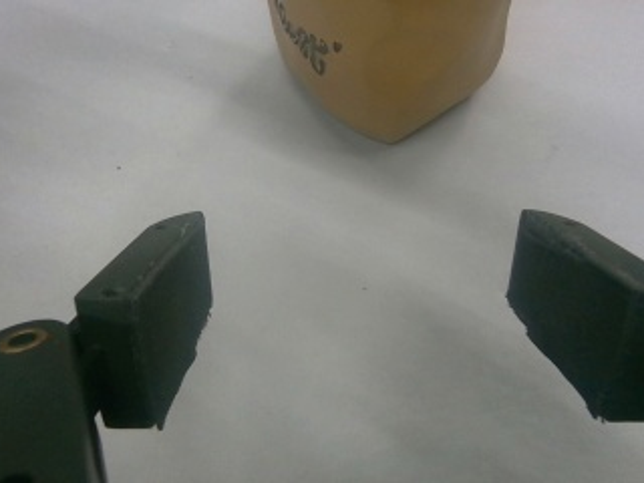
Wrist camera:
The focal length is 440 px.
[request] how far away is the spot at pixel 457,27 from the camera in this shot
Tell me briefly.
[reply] It's about 5 inches away.
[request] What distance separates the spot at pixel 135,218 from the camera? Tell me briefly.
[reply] 6 inches, roughly.
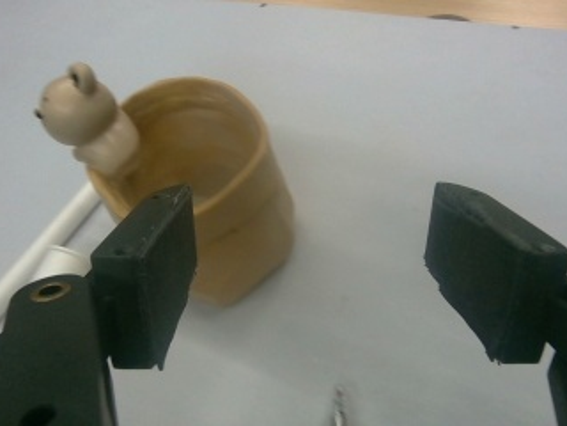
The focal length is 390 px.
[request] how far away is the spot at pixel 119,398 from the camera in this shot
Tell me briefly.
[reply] It's about 7 inches away.
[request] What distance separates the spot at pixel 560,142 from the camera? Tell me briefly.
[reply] 8 inches, roughly.
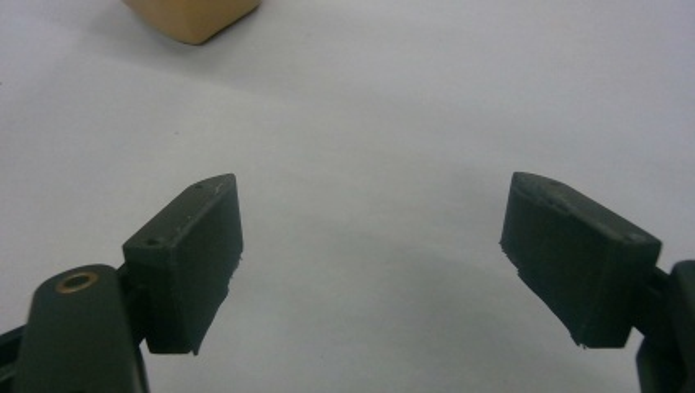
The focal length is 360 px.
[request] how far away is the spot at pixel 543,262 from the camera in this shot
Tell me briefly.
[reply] It's about 3 inches away.
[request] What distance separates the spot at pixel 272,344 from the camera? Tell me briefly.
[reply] 5 inches, roughly.
